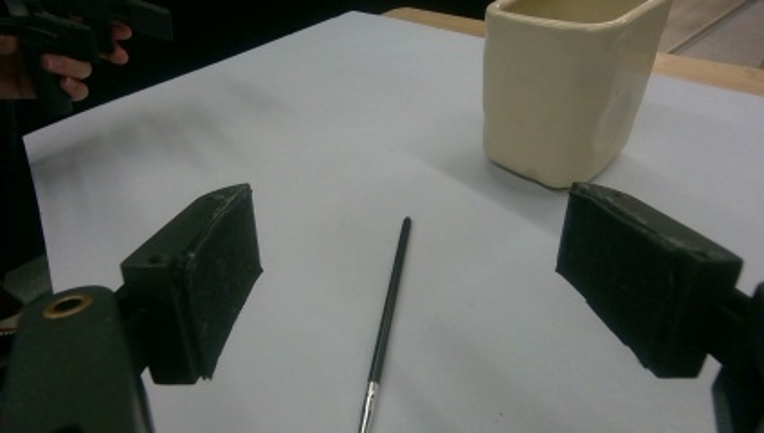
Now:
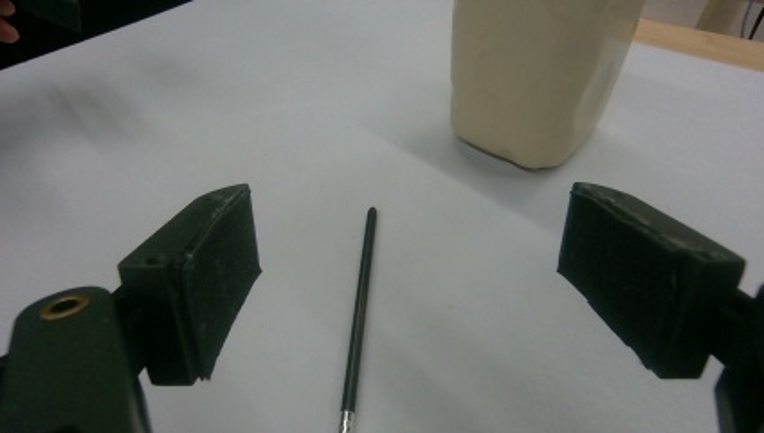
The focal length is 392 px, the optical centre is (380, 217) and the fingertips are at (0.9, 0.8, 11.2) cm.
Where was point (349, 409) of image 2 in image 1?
[374, 380]
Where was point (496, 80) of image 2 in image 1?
[521, 107]
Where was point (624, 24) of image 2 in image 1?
[639, 57]
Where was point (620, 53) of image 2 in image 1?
[639, 84]
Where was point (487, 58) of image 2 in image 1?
[513, 89]
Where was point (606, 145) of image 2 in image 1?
[632, 169]
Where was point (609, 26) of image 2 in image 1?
[622, 59]
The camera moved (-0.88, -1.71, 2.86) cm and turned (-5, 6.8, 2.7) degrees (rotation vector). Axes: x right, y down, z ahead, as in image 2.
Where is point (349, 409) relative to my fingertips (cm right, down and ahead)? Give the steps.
Same point in image 1: (374, 380)
Lens distortion: small
Without the rotation = (374, 380) rotated by (5, -6.8, -2.7) degrees = (335, 343)
Disparity in y = 343 - 409 = -66 px
Pixels from centre = 343 - 217 = 126 px
Depth = (focal length * move down - pixels from centre * move ahead) / disparity = (392 * (-1.71) - 126 * 2.86) / (-66) = (-670.32 - 360.36) / (-66) = -1030.68 / (-66) = 15.6 cm
Right of the camera = (x - centre x) * depth / focal length = (349 - 380) * 15.6 / 392 = -1.2 cm
Down from the camera = (y - centre y) * depth / focal length = (409 - 217) * 15.6 / 392 = 7.6 cm
Offset = (right, down, depth) - fingertips = (-1.2, 7.6, 15.6) - (0.9, 0.8, 11.2) = (-2.1, 6.8, 4.4) cm
Would closing now pinch that exact spot? no
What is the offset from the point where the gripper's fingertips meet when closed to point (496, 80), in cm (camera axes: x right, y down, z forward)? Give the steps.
Same point in image 1: (521, 107)
Lens distortion: small
Without the rotation = (521, 107) rotated by (5, -6.8, -2.7) degrees = (468, 68)
Disparity in x = 468 - 496 = -28 px
Pixels from centre = 468 - 380 = 88 px
Depth = (focal length * move right - pixels from centre * move ahead) / disparity = (392 * (-0.88) - 88 * 2.86) / (-28) = (-344.96 - 251.68) / (-28) = -596.64 / (-28) = 21.3 cm
Right of the camera = (x - centre x) * depth / focal length = (496 - 380) * 21.3 / 392 = 6.3 cm
Down from the camera = (y - centre y) * depth / focal length = (80 - 217) * 21.3 / 392 = -7.4 cm
Offset = (right, down, depth) - fingertips = (6.3, -7.4, 21.3) - (0.9, 0.8, 11.2) = (5.4, -8.2, 10.1) cm
Would closing now pinch that exact spot? no
